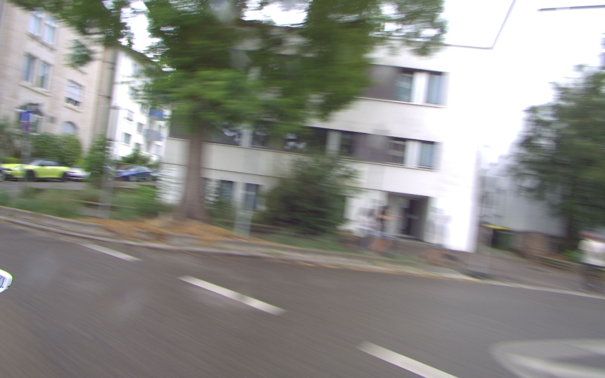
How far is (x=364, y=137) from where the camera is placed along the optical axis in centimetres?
1571

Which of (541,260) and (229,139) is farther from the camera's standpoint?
(229,139)

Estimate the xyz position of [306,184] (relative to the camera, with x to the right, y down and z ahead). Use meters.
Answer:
(0.08, -0.47, 12.01)

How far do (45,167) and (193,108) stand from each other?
750 inches

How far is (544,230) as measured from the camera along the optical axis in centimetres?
1796

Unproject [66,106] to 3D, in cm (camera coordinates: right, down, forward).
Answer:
(-2203, -810, 2889)

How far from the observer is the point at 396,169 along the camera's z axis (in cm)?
1558

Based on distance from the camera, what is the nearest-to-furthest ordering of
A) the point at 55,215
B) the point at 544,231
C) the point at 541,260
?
the point at 55,215 → the point at 541,260 → the point at 544,231

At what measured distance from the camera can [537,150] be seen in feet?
50.4

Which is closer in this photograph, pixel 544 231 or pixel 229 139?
pixel 544 231

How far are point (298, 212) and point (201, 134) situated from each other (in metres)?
5.45

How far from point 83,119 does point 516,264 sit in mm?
37239

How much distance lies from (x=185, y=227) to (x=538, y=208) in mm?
19649

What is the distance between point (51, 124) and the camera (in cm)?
2615

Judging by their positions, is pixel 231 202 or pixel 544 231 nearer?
pixel 231 202

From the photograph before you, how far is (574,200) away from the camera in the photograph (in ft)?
47.6

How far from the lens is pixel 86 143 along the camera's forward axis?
31679 millimetres

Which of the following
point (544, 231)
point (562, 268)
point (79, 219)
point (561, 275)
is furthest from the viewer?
point (544, 231)

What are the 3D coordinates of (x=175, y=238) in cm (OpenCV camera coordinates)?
(-289, 89, 697)

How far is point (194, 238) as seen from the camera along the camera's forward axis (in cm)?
710

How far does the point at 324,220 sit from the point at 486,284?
5.50 m

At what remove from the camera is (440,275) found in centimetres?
833

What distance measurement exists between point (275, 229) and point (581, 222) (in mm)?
17559
